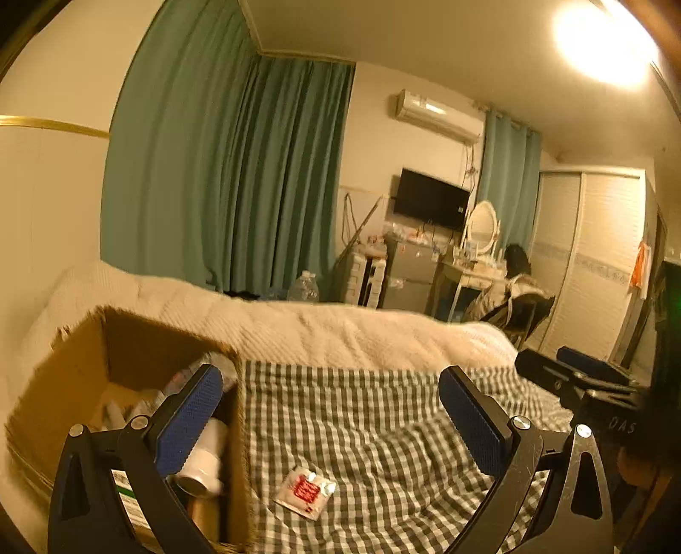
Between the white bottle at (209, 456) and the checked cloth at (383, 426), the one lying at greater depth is the checked cloth.
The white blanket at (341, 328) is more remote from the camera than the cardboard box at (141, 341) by 0.284 m.
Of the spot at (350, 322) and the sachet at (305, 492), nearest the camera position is the sachet at (305, 492).
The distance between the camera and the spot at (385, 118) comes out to 1.953 m.
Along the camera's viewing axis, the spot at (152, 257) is 1.078 m out.
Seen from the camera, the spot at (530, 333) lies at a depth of 1.685 m.
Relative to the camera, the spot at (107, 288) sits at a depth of 0.513 m.
